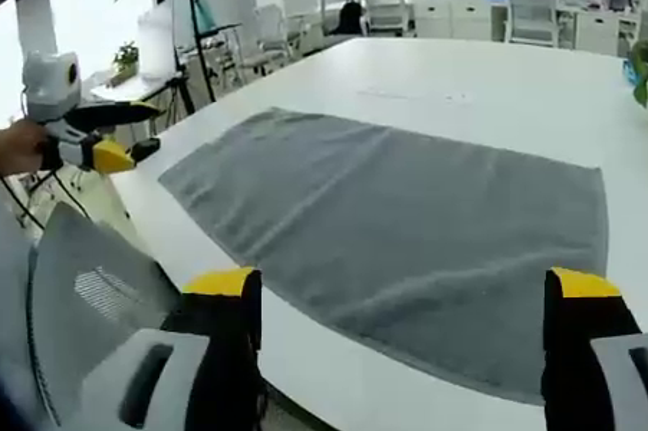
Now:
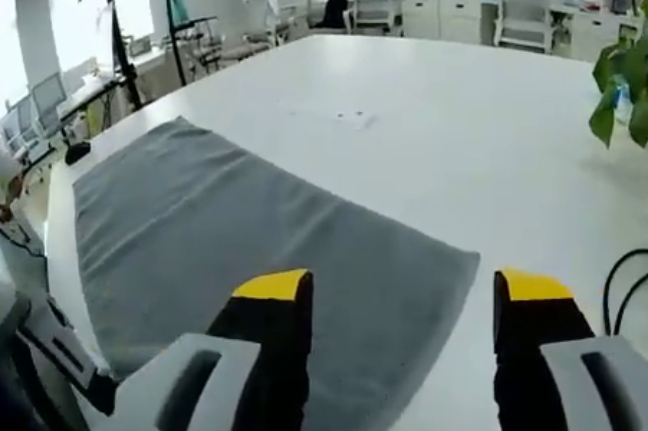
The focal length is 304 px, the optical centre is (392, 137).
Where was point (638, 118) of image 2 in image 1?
out of view
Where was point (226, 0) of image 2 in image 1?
[230, 10]
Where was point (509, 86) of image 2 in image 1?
[560, 74]
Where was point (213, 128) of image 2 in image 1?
[325, 112]
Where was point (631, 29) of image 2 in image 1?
[629, 24]
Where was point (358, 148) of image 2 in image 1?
[482, 118]
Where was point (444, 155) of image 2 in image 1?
[546, 119]
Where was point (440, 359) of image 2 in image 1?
[610, 222]
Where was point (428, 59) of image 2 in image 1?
[486, 55]
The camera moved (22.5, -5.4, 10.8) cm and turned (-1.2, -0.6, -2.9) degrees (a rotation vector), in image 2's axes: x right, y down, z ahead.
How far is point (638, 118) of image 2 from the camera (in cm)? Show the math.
Match in image 1: out of view, so can't triangulate
Depth by eye ≈ 24.4 cm
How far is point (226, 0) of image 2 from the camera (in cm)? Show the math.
Match in image 1: (230, 10)
Lens distortion: too large to triangulate
Depth by eye ≈ 412.2 cm
